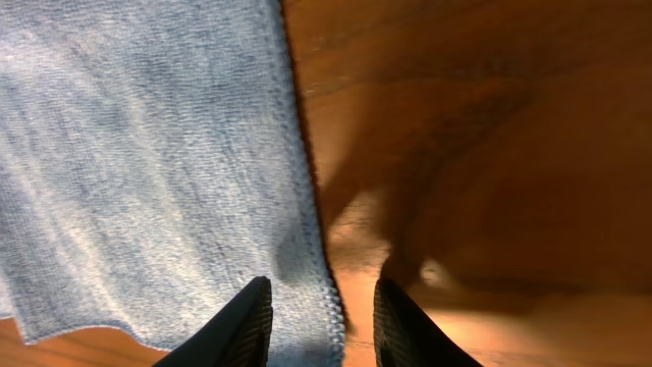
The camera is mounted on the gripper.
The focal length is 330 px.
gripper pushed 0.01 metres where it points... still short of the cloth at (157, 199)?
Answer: yes
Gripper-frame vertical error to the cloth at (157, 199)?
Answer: up: 0.021 metres
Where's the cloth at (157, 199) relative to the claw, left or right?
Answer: left
